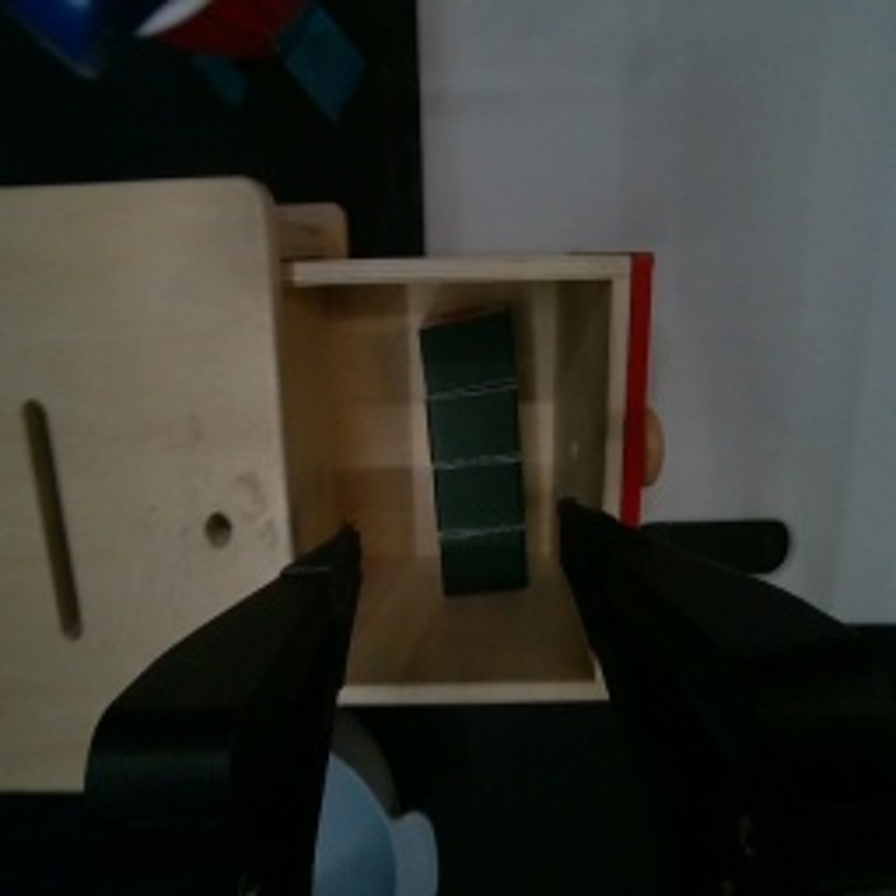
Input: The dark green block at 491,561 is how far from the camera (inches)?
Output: 8.7in
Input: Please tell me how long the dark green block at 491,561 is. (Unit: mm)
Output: 33mm
